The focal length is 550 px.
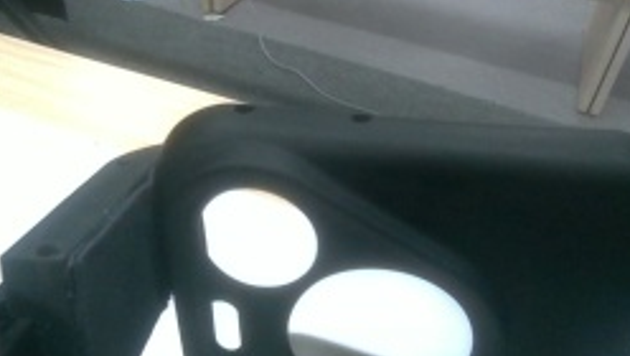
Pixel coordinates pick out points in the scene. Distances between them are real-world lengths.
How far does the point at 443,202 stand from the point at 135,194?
44 mm

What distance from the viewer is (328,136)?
0.255ft

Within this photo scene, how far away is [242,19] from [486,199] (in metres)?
1.798

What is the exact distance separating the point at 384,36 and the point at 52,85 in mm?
1463

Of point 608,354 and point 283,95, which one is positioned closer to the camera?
point 608,354

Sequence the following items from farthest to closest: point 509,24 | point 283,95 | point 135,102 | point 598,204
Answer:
point 509,24, point 283,95, point 135,102, point 598,204

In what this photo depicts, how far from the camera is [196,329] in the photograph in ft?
0.307

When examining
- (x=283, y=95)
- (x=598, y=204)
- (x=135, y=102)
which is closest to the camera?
(x=598, y=204)

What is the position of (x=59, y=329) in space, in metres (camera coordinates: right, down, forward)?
(-0.031, 0.018, 0.070)

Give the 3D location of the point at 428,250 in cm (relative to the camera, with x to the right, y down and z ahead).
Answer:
(1.7, 1.0, 8.1)

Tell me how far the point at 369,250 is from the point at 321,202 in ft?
0.034

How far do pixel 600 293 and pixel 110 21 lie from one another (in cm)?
181.7

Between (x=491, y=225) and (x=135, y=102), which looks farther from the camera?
(x=135, y=102)

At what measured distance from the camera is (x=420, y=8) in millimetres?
1917

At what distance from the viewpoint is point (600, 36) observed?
143.3 centimetres

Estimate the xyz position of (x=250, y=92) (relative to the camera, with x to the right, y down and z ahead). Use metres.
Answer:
(-0.171, -0.229, 1.479)

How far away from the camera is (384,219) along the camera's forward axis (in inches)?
3.12

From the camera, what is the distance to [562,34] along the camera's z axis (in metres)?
1.836

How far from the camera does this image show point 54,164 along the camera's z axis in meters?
0.321

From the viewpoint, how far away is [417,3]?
194.6cm

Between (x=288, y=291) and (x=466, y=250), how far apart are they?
28 millimetres

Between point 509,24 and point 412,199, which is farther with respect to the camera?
point 509,24

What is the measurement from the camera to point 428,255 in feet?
0.265
